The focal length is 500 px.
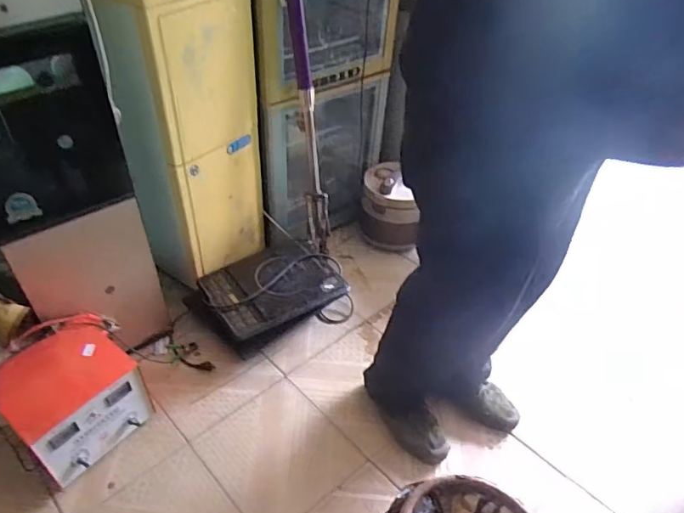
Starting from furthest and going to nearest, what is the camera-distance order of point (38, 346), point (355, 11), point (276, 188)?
1. point (276, 188)
2. point (355, 11)
3. point (38, 346)

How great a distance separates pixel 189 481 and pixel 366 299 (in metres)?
0.724

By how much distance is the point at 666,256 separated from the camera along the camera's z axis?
1891 millimetres

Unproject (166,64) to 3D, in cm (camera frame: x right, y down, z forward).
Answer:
(-37.0, -39.5, 103.1)

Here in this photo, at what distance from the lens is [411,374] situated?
1.132m

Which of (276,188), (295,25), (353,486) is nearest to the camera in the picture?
(353,486)

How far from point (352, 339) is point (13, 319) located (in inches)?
33.47

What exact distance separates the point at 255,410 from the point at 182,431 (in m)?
0.184

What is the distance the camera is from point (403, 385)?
1168 millimetres

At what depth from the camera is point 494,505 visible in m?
0.870

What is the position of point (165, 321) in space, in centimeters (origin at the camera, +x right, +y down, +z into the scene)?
(-48.2, 17.8, 128.7)

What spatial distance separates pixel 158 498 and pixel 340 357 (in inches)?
23.02

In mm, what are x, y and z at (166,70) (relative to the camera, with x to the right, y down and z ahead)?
(-372, -385, 1037)

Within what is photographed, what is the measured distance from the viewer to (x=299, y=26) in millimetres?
1232

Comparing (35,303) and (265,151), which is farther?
(265,151)

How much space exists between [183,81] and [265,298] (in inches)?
22.62

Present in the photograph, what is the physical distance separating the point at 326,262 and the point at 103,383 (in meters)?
0.702

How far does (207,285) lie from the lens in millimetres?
1356

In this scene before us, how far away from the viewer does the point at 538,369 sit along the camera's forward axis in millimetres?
1387

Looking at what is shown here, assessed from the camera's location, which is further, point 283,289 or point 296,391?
point 283,289

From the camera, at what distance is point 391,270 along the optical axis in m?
1.617

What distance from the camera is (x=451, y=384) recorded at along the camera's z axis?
1.136m

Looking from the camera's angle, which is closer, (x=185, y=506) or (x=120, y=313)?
(x=185, y=506)
